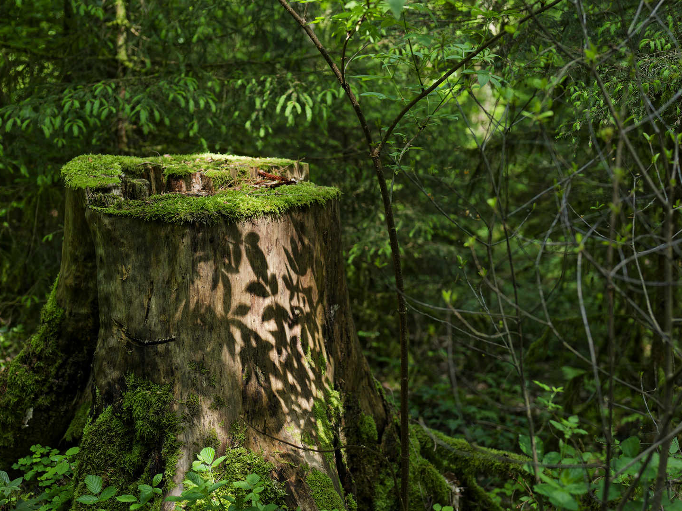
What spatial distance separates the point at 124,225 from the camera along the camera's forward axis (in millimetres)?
2474

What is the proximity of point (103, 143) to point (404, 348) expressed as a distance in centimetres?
437

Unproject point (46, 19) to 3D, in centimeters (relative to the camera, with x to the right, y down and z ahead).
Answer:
(-342, -274, 531)

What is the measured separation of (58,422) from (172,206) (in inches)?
80.1

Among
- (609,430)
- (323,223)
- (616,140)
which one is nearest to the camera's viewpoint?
(609,430)

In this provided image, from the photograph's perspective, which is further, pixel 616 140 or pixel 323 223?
pixel 616 140

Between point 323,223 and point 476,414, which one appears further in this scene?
point 476,414

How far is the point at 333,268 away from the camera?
3154 mm

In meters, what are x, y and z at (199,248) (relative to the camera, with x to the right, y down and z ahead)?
(-0.75, -0.04, 2.44)

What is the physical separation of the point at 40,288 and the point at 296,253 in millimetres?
4027

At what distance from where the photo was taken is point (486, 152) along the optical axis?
19.3 feet

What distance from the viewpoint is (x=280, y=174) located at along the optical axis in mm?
3398

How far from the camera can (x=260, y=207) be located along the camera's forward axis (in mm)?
2565

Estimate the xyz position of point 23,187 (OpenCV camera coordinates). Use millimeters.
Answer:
(-3639, -780, 5245)

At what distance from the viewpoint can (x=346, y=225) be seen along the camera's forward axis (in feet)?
19.2

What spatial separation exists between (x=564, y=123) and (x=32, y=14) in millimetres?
5255

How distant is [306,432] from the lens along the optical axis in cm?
268

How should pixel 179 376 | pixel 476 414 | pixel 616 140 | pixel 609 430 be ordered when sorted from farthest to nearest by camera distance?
pixel 476 414, pixel 616 140, pixel 179 376, pixel 609 430

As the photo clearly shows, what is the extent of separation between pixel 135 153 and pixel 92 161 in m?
1.82

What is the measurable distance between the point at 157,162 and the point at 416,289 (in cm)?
428

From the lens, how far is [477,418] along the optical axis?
6.12 metres

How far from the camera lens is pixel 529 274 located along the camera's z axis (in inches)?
351

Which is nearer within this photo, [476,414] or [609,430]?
[609,430]
